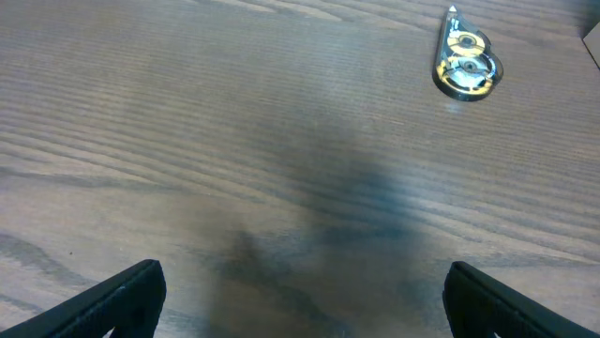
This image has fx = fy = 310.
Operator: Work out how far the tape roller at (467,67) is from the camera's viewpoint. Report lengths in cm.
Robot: Looks like 22.5 centimeters.
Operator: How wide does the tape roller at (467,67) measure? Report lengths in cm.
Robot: About 5.6 centimeters.
